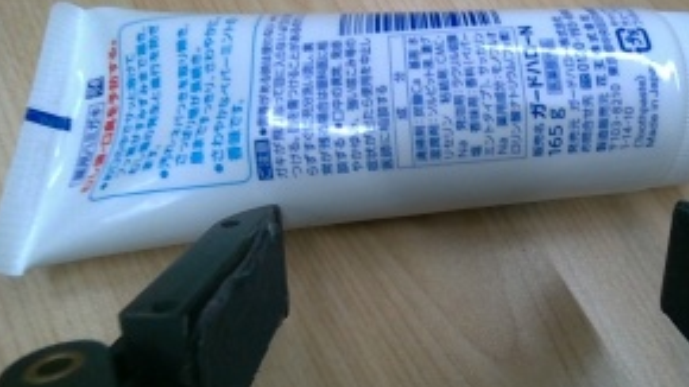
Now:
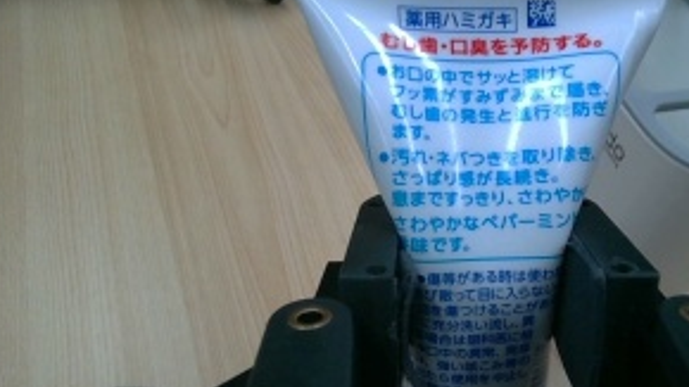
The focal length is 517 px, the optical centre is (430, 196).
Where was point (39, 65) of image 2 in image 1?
out of view
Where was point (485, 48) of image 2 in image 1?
moved
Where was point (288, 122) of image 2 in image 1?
out of view
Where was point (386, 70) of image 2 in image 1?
moved
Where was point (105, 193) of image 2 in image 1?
out of view
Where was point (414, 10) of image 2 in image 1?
moved
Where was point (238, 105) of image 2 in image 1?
out of view
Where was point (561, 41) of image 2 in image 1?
moved
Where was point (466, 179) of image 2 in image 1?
moved
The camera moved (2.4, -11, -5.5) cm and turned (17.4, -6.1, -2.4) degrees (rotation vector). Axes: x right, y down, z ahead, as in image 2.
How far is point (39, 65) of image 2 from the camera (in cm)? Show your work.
Match in image 1: out of view, so can't triangulate
Depth: about 32.1 cm
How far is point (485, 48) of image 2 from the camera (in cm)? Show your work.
Match in image 1: it moved, so can't triangulate
Depth: about 7.7 cm
